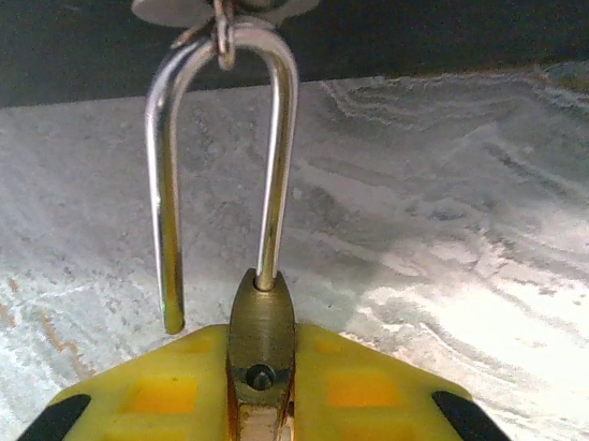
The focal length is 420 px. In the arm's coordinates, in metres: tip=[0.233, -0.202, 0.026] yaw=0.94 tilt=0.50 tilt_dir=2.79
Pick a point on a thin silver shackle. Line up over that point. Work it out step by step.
Thin silver shackle: at (193, 52)
Where the gripper would land: (253, 348)
Error right in the picture ≈ -0.002 m
Error up in the picture ≈ 0.052 m
Picture right, in the arm's axes = (cos(yaw), sin(yaw)) = (cos(0.94), sin(0.94)) = (0.590, 0.808)
Picture up, in the arm's axes = (-sin(yaw), cos(yaw)) = (-0.808, 0.590)
Move = error right × picture right + error up × picture up = -0.002 × (0.590, 0.808) + 0.052 × (-0.808, 0.590) = (-0.043, 0.029) m
New position = tip + move = (0.233, -0.202) + (-0.043, 0.029) = (0.190, -0.173) m
Length of the move = √((-0.043)² + 0.029²) = 0.052 m
Already lined up (within 0.02 m)? 0.052 ≥ 0.02, so no
